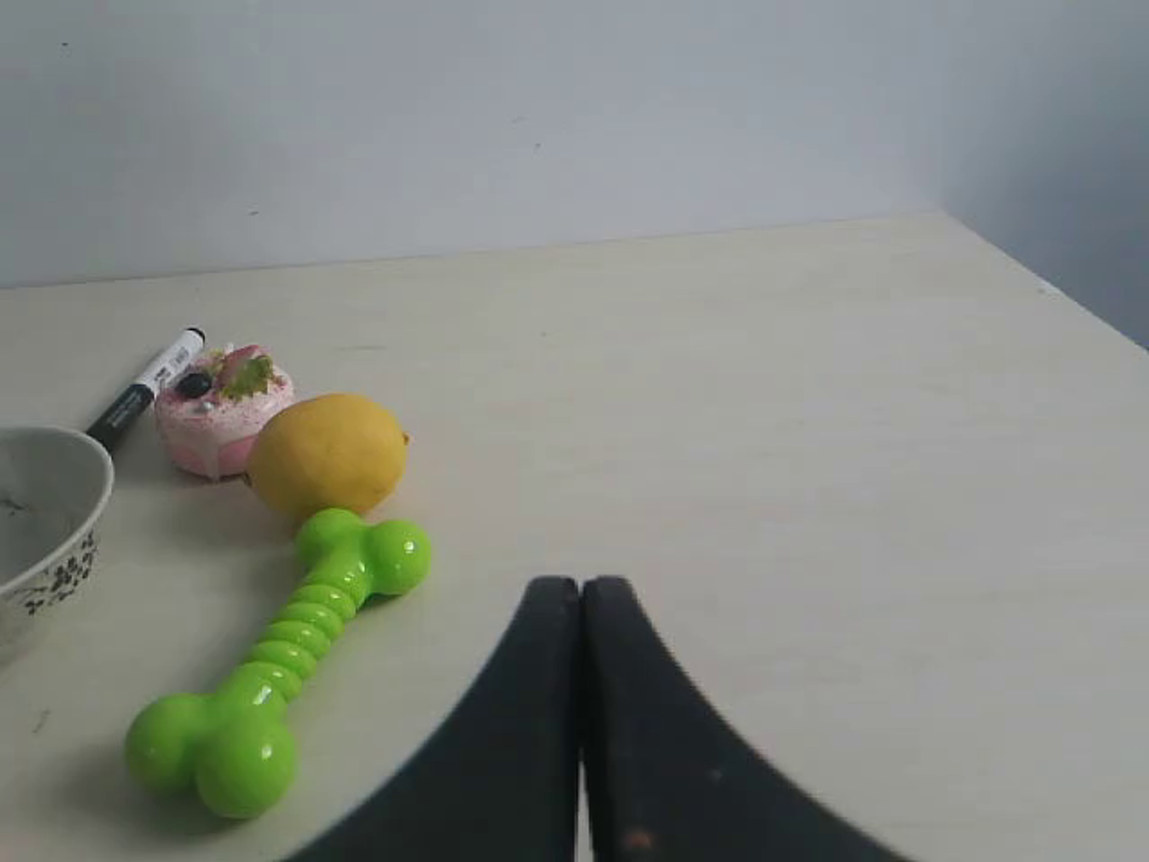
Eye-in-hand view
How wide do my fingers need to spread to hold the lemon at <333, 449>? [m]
0.067
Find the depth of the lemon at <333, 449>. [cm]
38.2
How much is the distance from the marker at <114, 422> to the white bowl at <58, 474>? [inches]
3.3
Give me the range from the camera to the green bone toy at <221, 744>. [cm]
28.3
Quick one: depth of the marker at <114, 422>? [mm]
470
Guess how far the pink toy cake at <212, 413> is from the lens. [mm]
428
